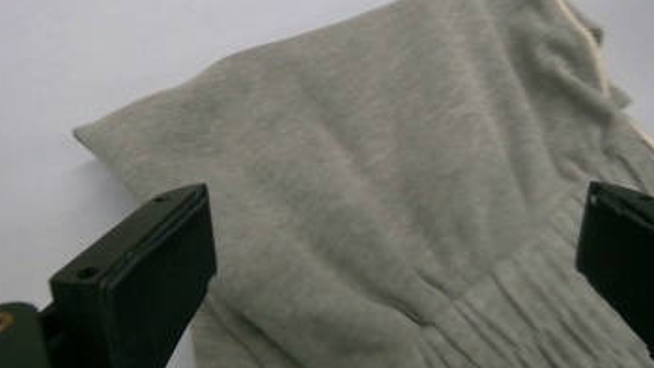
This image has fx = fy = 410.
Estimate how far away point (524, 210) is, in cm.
14.8
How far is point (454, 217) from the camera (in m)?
0.143
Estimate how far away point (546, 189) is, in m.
0.154
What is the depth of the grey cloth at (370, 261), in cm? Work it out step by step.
Physical span ≈ 19.0 cm
Opposite edges: (195, 345), (640, 133)
Span in the image = √((640 − 195)² + (345 − 133)²) = 493 px
Distance = focal length × physical span / span in the image = 410 × 19.0 / 493 = 15.8 cm
